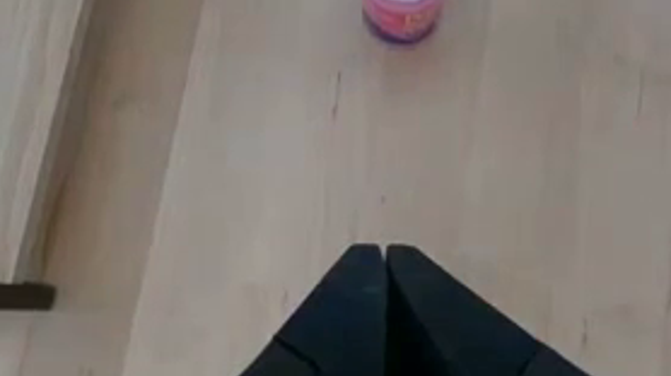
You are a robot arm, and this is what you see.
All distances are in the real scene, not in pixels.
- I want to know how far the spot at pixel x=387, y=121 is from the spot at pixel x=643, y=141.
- 11.9 cm
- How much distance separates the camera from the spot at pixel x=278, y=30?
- 38.8 cm
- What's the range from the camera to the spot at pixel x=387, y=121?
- 37.6 cm
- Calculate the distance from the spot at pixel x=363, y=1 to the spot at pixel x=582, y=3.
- 10.7 cm
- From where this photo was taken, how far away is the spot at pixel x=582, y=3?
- 38.2 cm
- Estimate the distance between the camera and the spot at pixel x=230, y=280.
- 36.6 cm
